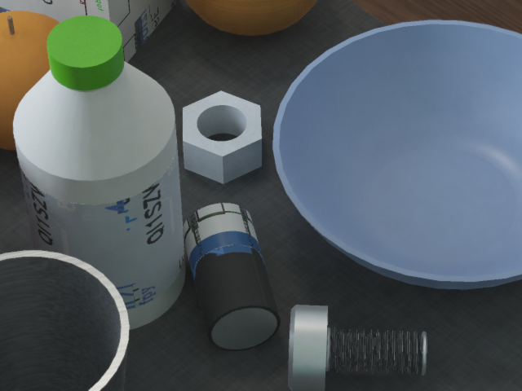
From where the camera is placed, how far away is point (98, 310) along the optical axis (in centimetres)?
64.2

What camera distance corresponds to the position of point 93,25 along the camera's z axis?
0.65 metres

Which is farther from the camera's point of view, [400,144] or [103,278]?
[400,144]

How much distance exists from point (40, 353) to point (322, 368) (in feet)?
0.39

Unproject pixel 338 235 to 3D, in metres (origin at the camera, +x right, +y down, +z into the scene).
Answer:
(0.036, 0.018, 0.749)

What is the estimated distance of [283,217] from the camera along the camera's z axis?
78.1 cm

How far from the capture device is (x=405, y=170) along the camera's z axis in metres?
0.80

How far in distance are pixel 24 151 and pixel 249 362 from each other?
0.14m

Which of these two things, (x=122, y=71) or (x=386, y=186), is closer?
(x=122, y=71)

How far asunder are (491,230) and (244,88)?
0.508ft

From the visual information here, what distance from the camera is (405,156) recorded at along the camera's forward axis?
80.1cm

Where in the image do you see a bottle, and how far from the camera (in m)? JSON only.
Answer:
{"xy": [103, 167], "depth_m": 0.658}

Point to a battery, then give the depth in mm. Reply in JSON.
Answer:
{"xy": [230, 277], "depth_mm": 716}

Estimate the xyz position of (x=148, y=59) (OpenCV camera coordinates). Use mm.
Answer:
(-59, -71, 853)

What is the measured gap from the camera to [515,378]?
71.9cm

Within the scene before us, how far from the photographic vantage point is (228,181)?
796 mm

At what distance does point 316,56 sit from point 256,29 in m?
0.04

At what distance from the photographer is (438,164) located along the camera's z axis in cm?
79.8

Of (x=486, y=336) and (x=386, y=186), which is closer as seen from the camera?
(x=486, y=336)
